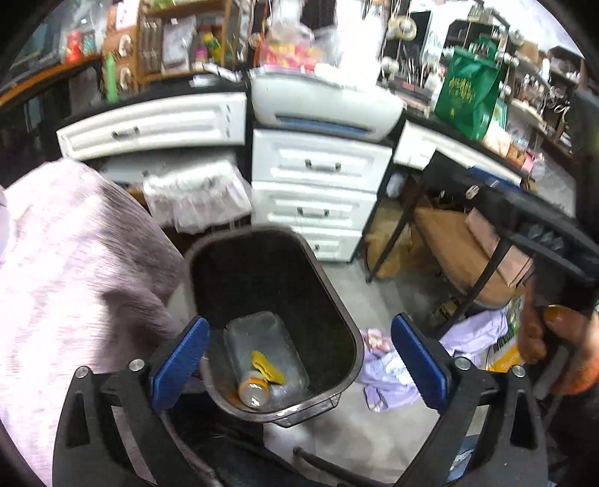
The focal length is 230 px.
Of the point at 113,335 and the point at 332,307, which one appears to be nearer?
the point at 113,335

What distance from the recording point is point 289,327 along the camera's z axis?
0.551 metres

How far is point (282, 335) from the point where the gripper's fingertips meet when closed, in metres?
0.479

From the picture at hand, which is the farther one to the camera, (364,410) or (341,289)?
(341,289)

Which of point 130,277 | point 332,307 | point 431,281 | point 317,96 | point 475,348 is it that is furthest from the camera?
point 431,281

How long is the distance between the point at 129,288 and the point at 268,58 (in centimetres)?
67.4

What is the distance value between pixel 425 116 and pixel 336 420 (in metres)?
1.045

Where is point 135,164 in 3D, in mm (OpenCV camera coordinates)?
(-661, -351, 701)

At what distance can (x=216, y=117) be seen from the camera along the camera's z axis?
51.8 centimetres

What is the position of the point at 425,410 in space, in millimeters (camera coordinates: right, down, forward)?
(500, 633, 652)

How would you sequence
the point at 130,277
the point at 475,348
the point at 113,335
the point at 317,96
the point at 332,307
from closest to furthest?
the point at 113,335 < the point at 130,277 < the point at 332,307 < the point at 317,96 < the point at 475,348

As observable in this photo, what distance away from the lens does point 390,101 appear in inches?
18.65

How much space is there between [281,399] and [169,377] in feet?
1.570

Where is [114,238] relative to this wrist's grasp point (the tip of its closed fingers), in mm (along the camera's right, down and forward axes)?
(-168, -46, 28)

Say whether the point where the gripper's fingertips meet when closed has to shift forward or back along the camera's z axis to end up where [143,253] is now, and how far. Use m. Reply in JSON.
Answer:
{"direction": "forward", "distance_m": 0.156}

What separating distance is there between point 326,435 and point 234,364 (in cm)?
42.8

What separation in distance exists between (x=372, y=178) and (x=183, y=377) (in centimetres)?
75.3

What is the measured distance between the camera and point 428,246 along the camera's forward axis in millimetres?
646

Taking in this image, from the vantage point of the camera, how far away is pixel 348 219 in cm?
82.6

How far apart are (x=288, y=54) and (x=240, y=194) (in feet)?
1.477

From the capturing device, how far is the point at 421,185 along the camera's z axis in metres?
0.628

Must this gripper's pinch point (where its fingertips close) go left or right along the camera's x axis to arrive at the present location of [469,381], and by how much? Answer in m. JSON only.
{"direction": "right", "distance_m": 0.057}

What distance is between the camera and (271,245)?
1.386ft

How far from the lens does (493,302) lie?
50.5 centimetres

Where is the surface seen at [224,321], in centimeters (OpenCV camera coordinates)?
(-19.1, 17.8, 54.4)

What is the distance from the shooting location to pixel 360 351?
0.274 metres

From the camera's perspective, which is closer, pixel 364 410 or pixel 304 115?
pixel 304 115
